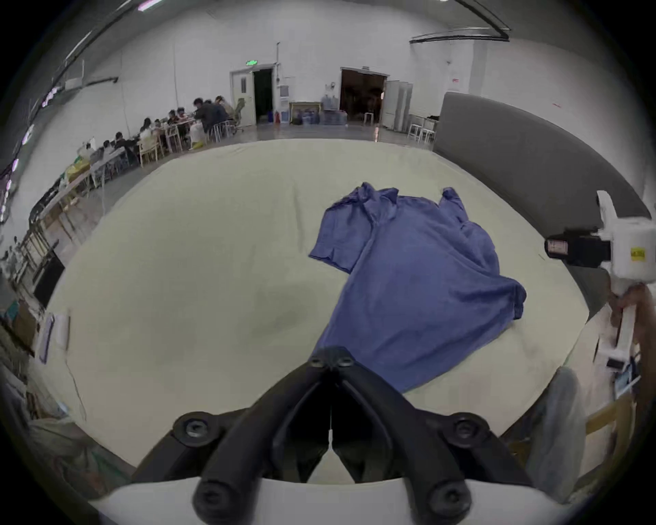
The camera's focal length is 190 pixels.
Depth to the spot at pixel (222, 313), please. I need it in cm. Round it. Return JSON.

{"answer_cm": 26}

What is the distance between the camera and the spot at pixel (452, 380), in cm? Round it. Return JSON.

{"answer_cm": 21}

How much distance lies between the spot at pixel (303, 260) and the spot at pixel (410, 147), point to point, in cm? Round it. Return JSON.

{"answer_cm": 131}

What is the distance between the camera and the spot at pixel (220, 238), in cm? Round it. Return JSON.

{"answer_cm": 37}

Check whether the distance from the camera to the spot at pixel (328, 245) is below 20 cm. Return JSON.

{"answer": false}

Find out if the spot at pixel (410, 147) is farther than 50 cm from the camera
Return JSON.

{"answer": true}

